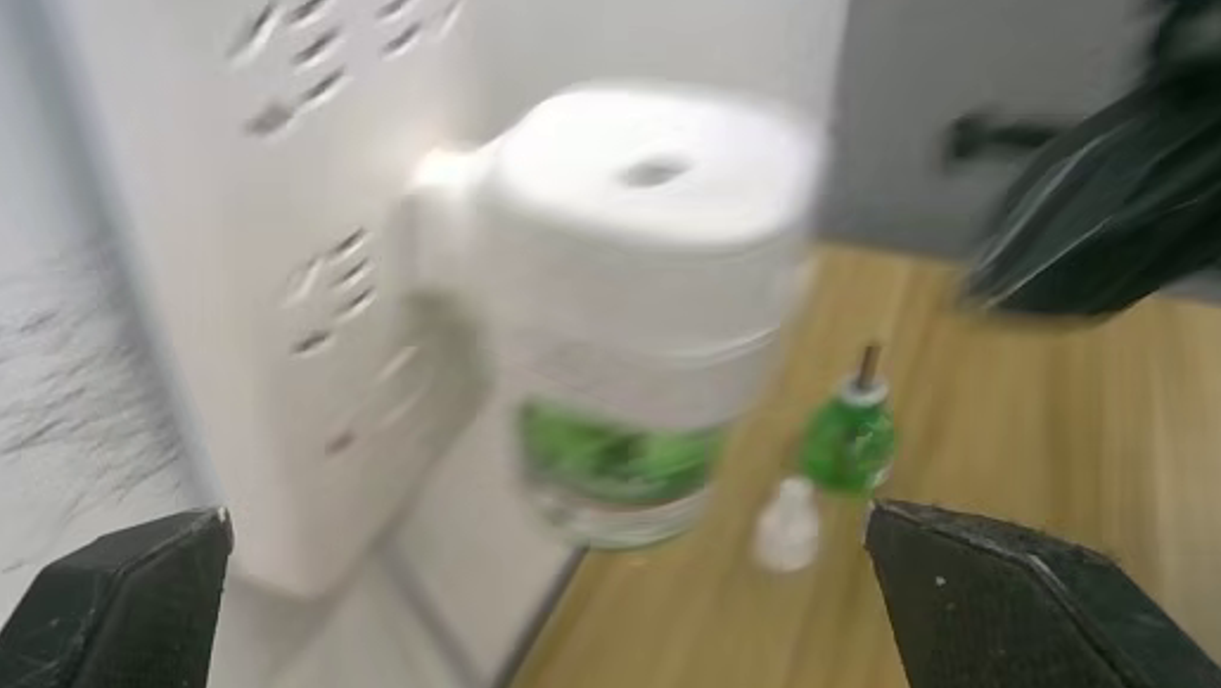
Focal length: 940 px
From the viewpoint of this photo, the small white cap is 419 mm away.
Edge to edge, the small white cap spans 27 mm.
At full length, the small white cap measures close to 41 mm.
